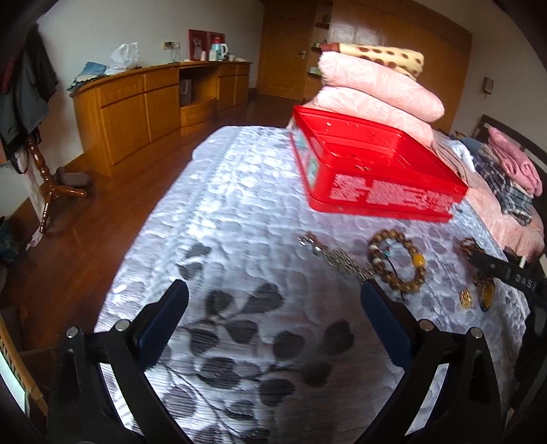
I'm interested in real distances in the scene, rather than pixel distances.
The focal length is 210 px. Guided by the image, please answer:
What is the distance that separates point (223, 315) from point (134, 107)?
1.557 meters

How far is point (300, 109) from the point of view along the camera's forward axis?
347mm

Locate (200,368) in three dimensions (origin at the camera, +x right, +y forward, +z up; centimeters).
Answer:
(-4.5, 10.0, -8.8)

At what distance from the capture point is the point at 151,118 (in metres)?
1.233

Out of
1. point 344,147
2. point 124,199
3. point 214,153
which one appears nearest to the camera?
point 214,153

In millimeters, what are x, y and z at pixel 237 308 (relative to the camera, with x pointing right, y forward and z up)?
(-26, 137, -58)

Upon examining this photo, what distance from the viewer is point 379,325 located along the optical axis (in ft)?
0.265

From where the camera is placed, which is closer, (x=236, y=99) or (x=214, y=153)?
(x=214, y=153)

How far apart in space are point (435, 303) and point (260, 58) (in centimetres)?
443.6

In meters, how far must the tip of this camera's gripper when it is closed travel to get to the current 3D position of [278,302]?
0.026

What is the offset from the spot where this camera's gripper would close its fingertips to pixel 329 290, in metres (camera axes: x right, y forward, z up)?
(0.043, 0.026, -0.017)

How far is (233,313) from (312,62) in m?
4.035

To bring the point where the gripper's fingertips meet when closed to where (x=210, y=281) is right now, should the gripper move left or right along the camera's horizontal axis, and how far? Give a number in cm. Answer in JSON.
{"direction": "left", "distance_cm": 4.8}

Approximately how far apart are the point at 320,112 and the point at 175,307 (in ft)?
1.274

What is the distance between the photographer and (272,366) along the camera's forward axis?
10.9 cm

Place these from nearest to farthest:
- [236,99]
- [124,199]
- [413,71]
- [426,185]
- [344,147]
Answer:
[426,185], [344,147], [413,71], [124,199], [236,99]

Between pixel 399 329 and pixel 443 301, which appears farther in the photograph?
pixel 443 301

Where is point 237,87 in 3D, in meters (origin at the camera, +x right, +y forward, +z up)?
(-0.470, 2.216, 1.729)

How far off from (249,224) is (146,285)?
109mm

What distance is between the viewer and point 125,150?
112.9 cm

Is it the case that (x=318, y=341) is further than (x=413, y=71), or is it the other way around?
(x=413, y=71)

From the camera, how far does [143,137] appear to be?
4.060 ft

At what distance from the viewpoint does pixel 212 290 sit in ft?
0.473

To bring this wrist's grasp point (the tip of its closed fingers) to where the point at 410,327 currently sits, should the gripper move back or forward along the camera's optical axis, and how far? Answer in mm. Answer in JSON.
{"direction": "back", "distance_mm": 68}

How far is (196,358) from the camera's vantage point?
0.344ft

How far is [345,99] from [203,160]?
0.849 m

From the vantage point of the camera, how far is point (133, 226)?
851 millimetres
